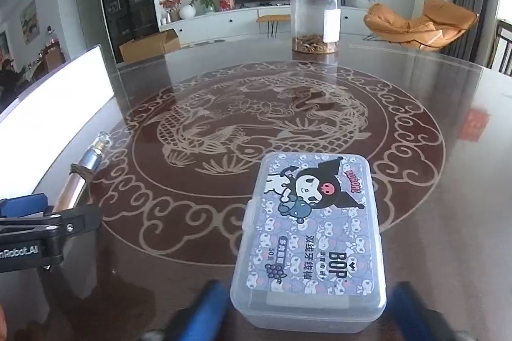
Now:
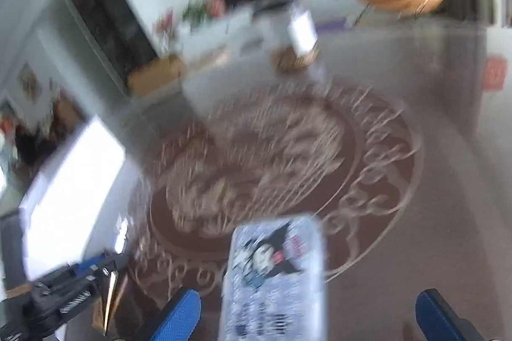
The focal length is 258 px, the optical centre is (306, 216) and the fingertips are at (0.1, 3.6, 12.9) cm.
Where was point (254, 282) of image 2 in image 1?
[297, 211]
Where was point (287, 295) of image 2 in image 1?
[348, 230]
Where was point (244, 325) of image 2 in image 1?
[282, 264]
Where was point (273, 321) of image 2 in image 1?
[329, 260]
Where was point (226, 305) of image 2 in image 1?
[250, 238]
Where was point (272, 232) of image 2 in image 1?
[319, 163]
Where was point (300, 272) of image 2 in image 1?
[359, 207]
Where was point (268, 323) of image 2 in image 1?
[320, 262]
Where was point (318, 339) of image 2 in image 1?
[383, 289]
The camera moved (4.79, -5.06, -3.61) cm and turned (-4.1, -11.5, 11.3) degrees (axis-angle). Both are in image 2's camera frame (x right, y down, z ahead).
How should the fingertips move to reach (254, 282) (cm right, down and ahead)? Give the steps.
In image 1: (297, 211)
Lens distortion: small
Corrected for the turn = (297, 211) rotated by (4.1, 11.5, -11.3) degrees = (346, 189)
Disparity in y = 189 - 282 = -93 px
Pixels from centre = 189 - 216 = -27 px
Depth = (focal length * move down - pixels from centre * move ahead) / disparity = (258 * (-5.06) - (-27) * (-3.61)) / (-93) = (-1305.48 - 97.47) / (-93) = -1402.95 / (-93) = 15.1 cm
Right of the camera: about -3.2 cm
Down from the camera: about 4.1 cm
From the fingertips = (right, down, depth) - fingertips = (-3.2, 4.1, 15.1) - (0.1, 3.6, 12.9) = (-3.3, 0.5, 2.2) cm
Between the fingers? no
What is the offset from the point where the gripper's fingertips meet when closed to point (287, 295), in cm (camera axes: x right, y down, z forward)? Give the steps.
In image 1: (348, 230)
Lens distortion: small
Corrected for the turn = (348, 230) rotated by (4.1, 11.5, -11.3) degrees = (404, 198)
Disparity in x = 404 - 287 = 117 px
Pixels from centre = 404 - 306 = 98 px
Depth = (focal length * move right - pixels from centre * move ahead) / disparity = (258 * 4.79 - 98 * (-3.61)) / 117 = (1235.82 - (-353.78)) / 117 = 1589.6 / 117 = 13.6 cm
Right of the camera = (x - centre x) * depth / focal length = (287 - 306) * 13.6 / 258 = -1.0 cm
Down from the camera = (y - centre y) * depth / focal length = (295 - 216) * 13.6 / 258 = 4.2 cm
From the fingertips = (right, down, depth) - fingertips = (-1.0, 4.2, 13.6) - (0.1, 3.6, 12.9) = (-1.1, 0.6, 0.7) cm
Between the fingers? yes
